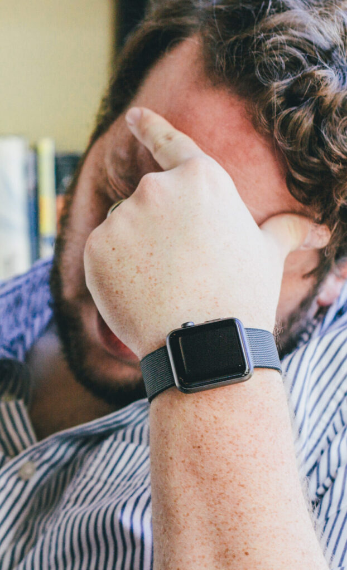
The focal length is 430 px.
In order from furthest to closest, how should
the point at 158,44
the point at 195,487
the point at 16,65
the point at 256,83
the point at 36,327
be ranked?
the point at 16,65, the point at 36,327, the point at 158,44, the point at 256,83, the point at 195,487

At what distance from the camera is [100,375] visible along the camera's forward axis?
0.98 m

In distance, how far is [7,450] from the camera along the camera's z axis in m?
0.96

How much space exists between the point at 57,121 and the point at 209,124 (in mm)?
1597

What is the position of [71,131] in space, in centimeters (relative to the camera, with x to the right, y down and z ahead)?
(-50, -76, 213)

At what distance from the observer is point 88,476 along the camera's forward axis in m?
0.86

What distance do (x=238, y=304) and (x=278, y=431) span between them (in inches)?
6.6

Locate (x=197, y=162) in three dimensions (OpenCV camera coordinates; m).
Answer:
(0.04, -0.18, 0.65)

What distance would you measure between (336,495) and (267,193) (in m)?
0.51

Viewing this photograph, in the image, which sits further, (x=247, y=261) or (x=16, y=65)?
(x=16, y=65)

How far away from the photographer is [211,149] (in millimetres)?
746

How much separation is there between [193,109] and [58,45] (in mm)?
1617

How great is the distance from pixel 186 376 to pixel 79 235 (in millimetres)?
519

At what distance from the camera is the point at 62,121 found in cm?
212

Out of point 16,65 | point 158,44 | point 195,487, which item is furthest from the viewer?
point 16,65

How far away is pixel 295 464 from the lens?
546mm

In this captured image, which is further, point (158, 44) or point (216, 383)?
point (158, 44)

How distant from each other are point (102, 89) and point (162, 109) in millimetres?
1435

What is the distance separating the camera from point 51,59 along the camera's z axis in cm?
205

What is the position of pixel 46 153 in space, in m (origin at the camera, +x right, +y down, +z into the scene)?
(-0.59, -0.61, 2.03)

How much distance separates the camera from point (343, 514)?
677mm

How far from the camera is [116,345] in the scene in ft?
2.94
